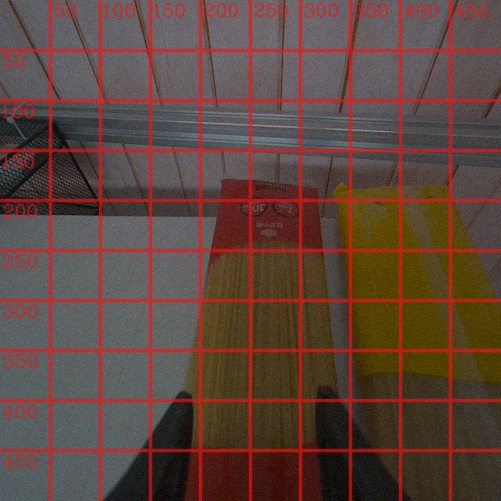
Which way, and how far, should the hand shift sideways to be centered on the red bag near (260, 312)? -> Right by 0.009 m
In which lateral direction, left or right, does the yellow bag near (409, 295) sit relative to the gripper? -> Right
